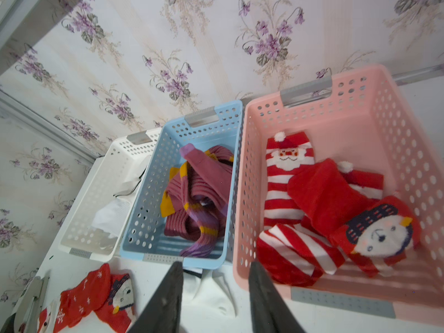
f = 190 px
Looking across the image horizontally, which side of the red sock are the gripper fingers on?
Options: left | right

left

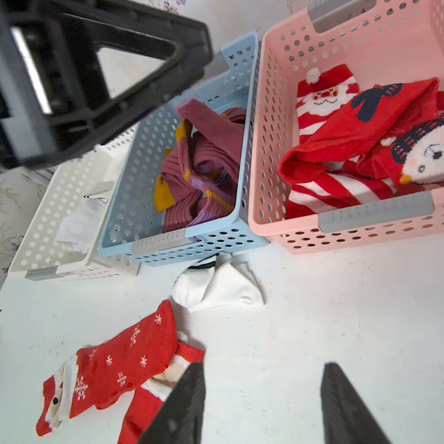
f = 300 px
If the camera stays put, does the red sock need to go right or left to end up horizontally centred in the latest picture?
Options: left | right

right

